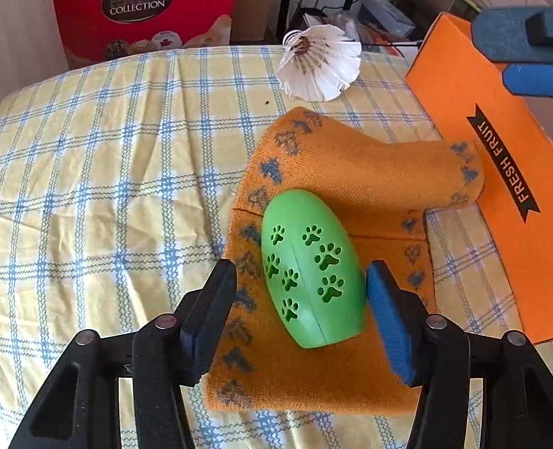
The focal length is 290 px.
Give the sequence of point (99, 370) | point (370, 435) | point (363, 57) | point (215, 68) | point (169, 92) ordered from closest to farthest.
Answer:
point (99, 370)
point (370, 435)
point (169, 92)
point (215, 68)
point (363, 57)

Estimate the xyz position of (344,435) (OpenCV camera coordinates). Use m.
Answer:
(0.032, 0.111, 0.117)

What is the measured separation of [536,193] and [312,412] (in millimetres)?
194

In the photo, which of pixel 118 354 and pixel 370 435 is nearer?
pixel 118 354

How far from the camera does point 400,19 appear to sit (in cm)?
63.1

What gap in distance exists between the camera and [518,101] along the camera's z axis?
13.0 cm

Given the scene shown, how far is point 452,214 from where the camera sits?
18.9 cm

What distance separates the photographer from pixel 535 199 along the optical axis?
0.136 meters

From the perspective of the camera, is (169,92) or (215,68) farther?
(215,68)

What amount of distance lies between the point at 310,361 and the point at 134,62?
26.3 centimetres

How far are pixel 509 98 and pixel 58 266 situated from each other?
0.311 m

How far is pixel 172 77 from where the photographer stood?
0.203m

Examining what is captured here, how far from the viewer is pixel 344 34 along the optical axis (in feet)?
0.592

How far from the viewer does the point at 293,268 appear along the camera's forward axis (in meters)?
0.110

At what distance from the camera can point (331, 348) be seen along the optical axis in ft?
0.423

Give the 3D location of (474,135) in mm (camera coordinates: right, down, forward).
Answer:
(160, -69, 185)

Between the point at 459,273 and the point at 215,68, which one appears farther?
the point at 215,68

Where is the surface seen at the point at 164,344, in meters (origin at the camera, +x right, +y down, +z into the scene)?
(-0.031, 0.033, 0.070)

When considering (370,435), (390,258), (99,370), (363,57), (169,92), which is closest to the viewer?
(99,370)

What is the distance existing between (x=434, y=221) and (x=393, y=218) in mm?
44

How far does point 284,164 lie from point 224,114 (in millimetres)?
90

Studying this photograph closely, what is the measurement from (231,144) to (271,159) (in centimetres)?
6.2

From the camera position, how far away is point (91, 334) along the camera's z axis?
69 millimetres
